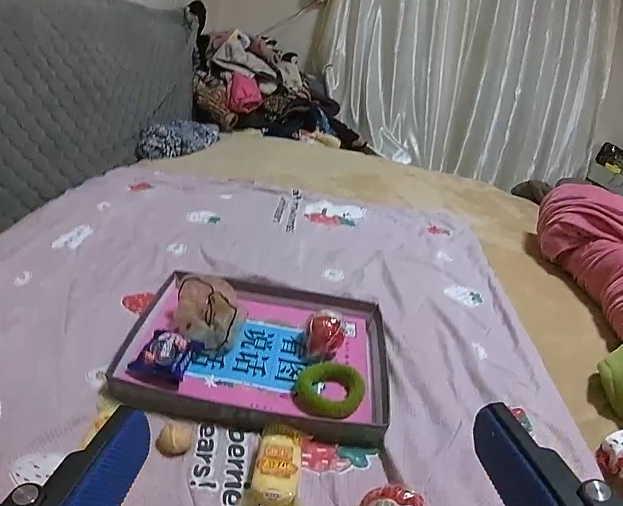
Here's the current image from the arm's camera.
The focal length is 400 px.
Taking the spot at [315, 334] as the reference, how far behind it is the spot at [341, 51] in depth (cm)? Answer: 194.8
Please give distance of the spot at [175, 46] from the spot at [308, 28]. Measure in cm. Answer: 129.4
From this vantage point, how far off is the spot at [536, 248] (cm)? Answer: 101.1
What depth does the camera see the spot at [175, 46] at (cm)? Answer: 149.7
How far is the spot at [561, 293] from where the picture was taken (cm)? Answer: 77.5
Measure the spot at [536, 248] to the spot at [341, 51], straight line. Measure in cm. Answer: 198.9
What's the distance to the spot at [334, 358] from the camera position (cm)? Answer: 49.2
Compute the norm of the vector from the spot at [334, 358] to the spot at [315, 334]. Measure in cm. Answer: 4.7
